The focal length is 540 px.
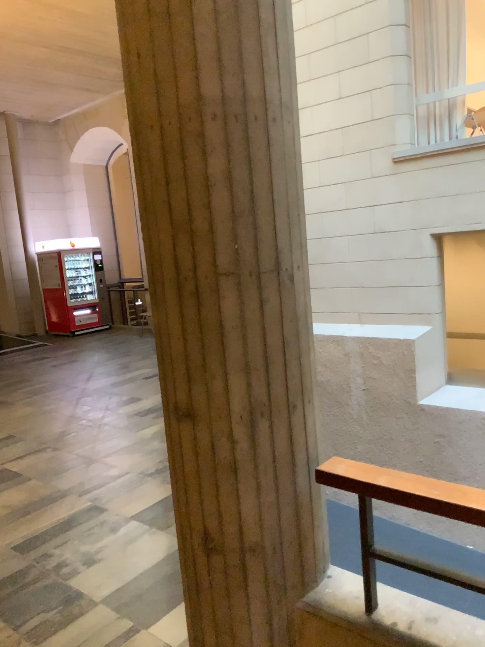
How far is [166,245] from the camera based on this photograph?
1590 mm

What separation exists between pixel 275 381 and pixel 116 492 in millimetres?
2465

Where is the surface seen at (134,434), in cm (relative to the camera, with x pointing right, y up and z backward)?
(-96, -105, -476)

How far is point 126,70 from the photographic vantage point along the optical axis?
63.2 inches

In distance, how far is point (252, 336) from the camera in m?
1.58

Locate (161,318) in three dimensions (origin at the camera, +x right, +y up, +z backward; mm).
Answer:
(-249, -6, -1675)

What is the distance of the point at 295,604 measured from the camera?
1.72m

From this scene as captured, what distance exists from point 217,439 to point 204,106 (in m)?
0.97

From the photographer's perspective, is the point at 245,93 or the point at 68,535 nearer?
the point at 245,93

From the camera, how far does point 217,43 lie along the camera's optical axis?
146 centimetres

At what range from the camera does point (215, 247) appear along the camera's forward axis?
1.53 m

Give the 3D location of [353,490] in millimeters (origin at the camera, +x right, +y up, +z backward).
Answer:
(331, -513, -1580)

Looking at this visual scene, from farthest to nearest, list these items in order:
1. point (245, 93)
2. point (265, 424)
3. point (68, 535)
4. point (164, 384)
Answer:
point (68, 535) > point (164, 384) > point (265, 424) > point (245, 93)

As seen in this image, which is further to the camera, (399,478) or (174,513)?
(174,513)

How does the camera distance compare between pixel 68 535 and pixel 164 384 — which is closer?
pixel 164 384

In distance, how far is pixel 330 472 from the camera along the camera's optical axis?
1.62 meters

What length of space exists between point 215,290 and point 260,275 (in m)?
0.14

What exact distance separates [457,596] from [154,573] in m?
1.59

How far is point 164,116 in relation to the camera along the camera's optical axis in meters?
1.52

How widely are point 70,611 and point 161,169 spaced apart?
2.07 m

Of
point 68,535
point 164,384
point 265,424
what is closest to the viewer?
point 265,424

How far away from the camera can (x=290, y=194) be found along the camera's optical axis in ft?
5.20

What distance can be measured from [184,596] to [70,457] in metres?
2.76
